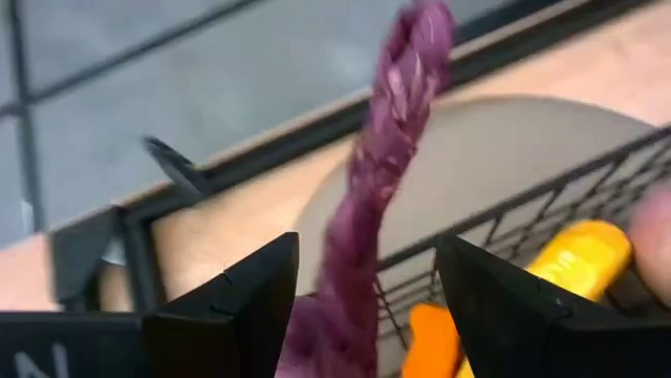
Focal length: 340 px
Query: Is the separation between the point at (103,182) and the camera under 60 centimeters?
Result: no
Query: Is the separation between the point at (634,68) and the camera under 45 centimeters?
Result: yes
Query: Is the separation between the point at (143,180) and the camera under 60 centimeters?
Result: no
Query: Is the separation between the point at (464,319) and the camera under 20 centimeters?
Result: yes
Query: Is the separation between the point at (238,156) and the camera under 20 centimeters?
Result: no
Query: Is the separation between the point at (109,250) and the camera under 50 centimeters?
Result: yes
